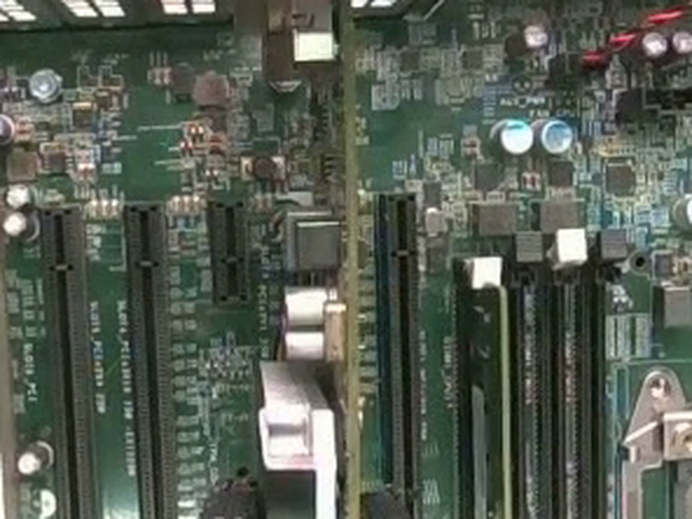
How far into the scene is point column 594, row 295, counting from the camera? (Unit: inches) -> 9.2 in
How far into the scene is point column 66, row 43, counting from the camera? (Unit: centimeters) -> 21.7 cm
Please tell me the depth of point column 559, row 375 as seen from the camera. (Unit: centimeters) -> 23.7 cm
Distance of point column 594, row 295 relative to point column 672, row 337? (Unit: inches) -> 1.0 in
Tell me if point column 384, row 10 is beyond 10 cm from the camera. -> Yes
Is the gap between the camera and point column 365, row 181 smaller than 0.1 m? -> No
